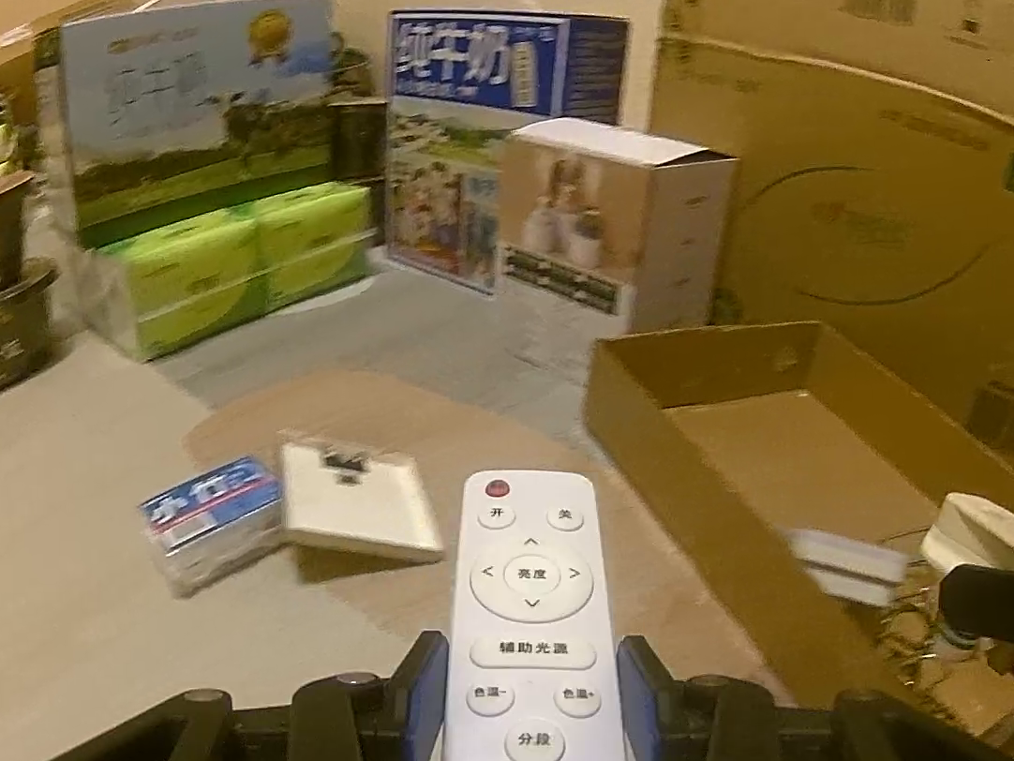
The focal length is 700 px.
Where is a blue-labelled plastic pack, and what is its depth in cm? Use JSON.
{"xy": [211, 518], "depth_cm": 33.7}
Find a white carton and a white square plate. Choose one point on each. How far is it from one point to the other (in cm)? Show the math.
White carton: at (617, 223), depth ≈ 45.3 cm
White square plate: at (359, 509), depth ≈ 37.2 cm
Gap across the image ≈ 24.3 cm
Depth gap = 45.3 - 37.2 = 8.1 cm
Distance = √(gap across the image² + depth gap²) = √(24.3² + 8.1²) = 25.6 cm
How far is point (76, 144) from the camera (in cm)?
42.8
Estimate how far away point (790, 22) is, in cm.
42.4
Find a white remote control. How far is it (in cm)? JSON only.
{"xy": [534, 636], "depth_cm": 15.2}
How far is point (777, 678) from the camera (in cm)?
32.3
